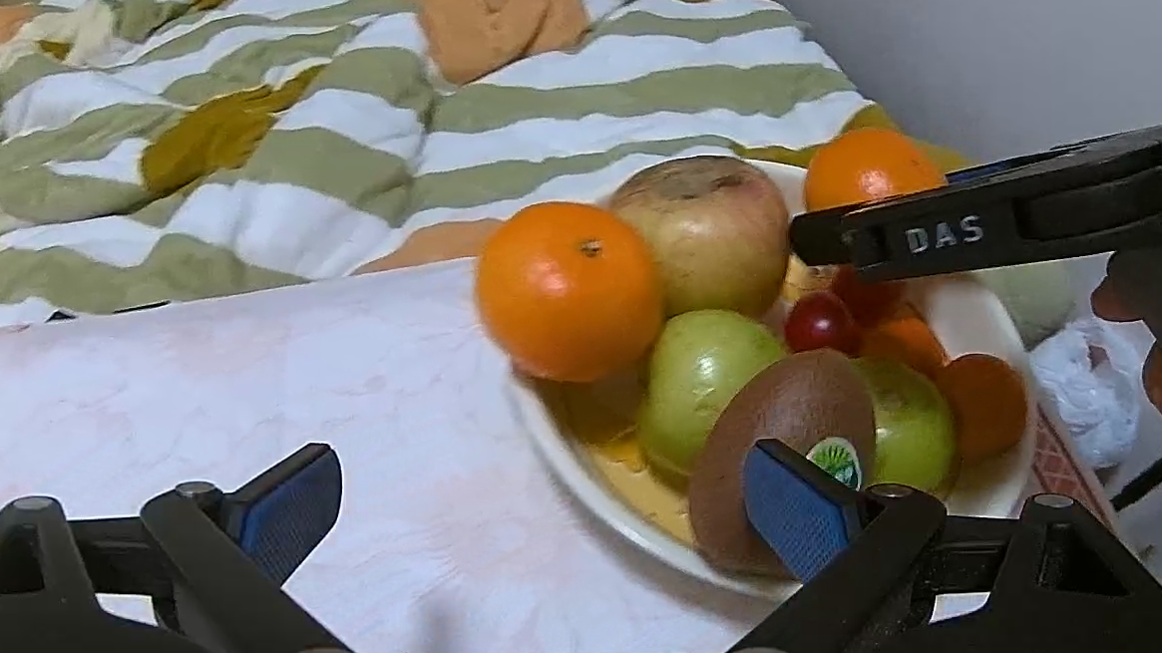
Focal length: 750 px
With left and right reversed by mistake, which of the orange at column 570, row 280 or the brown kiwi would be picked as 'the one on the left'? The brown kiwi
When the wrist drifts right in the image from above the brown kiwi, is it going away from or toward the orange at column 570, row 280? Away from
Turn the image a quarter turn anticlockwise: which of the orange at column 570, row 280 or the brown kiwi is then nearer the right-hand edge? The brown kiwi
